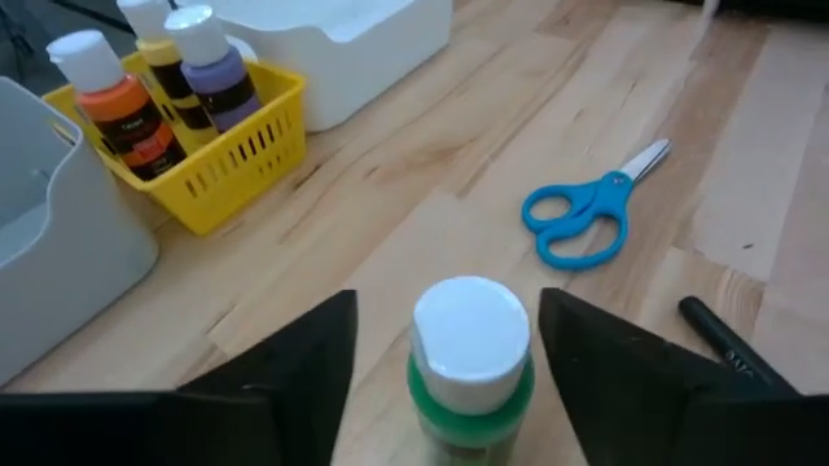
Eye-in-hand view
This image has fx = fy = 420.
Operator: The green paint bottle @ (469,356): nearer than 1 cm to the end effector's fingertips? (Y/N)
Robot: N
